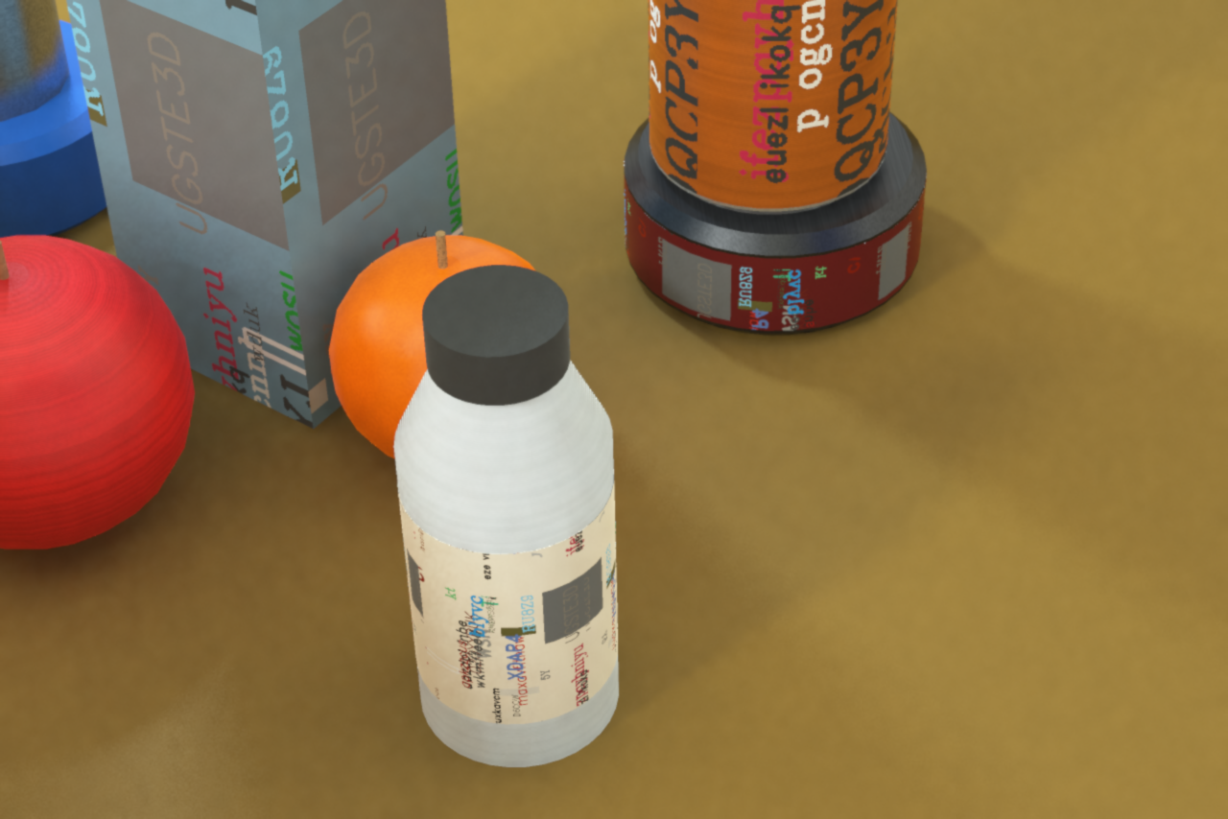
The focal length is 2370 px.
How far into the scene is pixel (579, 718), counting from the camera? Estimated at 54.0 centimeters.
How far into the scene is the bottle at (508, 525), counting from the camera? Estimated at 49.2 centimeters.
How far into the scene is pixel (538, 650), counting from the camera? Estimated at 51.9 centimeters.
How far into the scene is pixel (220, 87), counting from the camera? Estimated at 57.0 centimeters.
